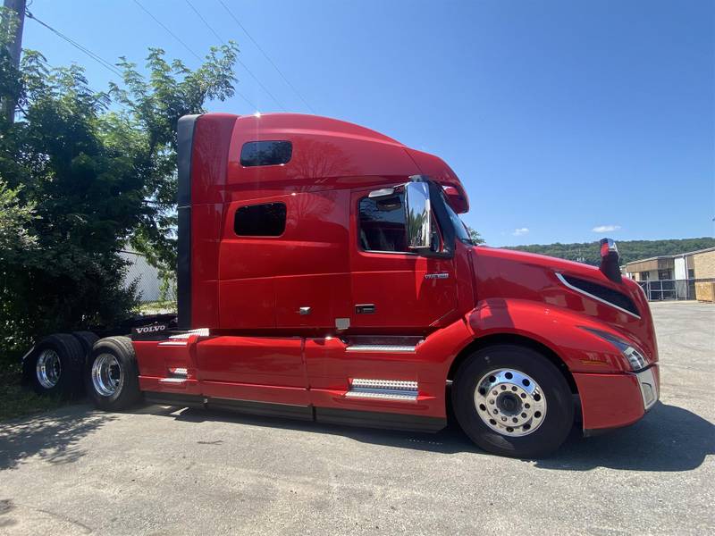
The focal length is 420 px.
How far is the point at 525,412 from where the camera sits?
11.9 ft

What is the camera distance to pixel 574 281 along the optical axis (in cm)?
394

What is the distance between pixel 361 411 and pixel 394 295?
120cm

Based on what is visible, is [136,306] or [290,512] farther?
[136,306]

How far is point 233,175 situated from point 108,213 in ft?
12.2

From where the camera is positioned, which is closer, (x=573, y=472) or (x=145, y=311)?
(x=573, y=472)

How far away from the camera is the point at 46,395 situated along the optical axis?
6031 mm

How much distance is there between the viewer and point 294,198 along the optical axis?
4629 millimetres

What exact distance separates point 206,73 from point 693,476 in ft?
30.0

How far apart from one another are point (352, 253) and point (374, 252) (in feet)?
0.74

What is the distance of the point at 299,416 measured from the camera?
4.53 m

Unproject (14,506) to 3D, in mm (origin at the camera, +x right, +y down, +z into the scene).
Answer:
(-2489, 1730, 3047)

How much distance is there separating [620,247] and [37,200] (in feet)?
26.7

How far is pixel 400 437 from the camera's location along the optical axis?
14.1 ft

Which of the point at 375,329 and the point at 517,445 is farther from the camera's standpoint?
the point at 375,329

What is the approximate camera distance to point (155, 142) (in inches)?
313

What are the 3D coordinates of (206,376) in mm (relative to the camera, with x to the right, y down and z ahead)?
(-1782, 1285, 4965)

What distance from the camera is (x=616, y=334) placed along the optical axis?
3.60 m

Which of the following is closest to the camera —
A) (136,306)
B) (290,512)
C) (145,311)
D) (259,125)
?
(290,512)

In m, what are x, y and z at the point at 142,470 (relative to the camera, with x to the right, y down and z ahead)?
(-1.84, 1.73, 3.59)

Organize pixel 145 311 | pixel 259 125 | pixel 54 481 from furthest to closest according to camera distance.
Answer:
pixel 145 311 → pixel 259 125 → pixel 54 481

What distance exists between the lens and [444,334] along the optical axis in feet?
12.8

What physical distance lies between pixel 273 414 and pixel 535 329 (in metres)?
2.90
